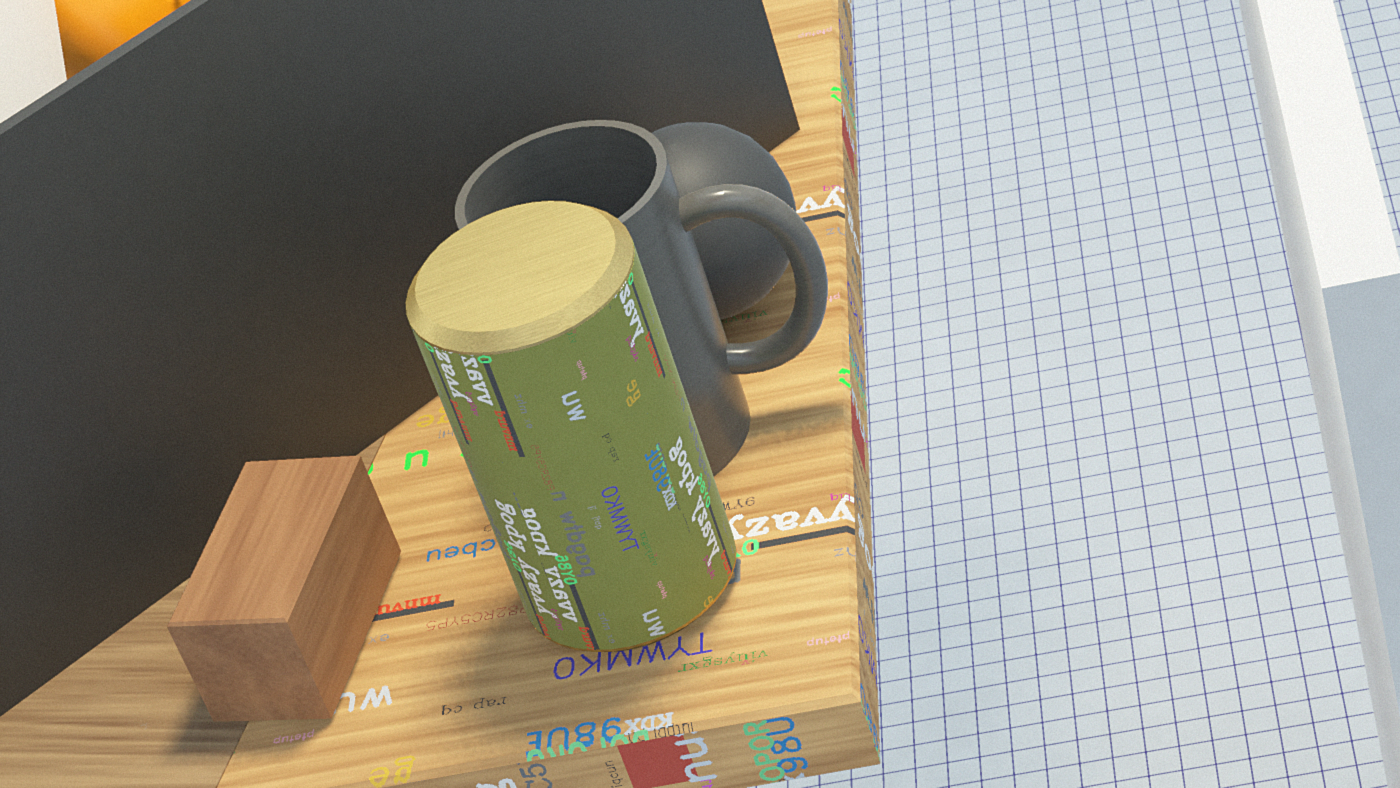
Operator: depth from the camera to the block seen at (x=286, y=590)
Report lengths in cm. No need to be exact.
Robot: 95 centimetres
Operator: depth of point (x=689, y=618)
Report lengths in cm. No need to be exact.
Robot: 95 centimetres
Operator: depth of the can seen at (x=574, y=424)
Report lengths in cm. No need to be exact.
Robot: 90 centimetres
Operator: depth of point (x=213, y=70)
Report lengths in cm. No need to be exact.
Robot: 97 centimetres
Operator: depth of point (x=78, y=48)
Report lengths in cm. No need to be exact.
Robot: 106 centimetres
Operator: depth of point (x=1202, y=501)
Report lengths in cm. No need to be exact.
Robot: 190 centimetres
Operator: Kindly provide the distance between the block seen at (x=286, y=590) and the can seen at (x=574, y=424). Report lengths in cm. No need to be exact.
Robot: 11 centimetres
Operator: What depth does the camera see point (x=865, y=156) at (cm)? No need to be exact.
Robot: 226 centimetres
